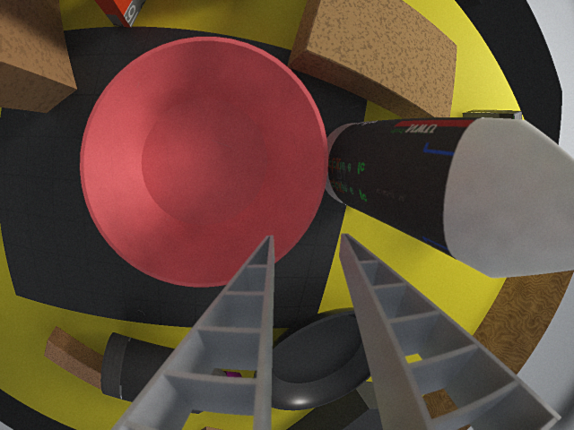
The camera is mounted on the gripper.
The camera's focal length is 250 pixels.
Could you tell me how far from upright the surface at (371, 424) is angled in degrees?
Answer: 90
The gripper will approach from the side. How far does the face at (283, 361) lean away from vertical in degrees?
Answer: 90
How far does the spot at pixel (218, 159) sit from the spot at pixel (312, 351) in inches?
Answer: 7.6
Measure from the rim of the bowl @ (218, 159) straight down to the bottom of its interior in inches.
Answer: 1.2
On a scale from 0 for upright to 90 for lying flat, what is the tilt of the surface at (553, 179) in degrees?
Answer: 27
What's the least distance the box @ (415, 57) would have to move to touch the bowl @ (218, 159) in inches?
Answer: 0.7
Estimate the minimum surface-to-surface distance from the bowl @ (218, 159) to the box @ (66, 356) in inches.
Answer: 5.5
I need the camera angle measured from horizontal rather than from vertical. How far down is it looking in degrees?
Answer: 66
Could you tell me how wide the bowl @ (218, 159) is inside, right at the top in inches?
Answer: 5.1
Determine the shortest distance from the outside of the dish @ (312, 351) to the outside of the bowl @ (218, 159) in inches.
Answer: 2.5
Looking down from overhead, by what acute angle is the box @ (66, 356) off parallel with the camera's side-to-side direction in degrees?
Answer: 42
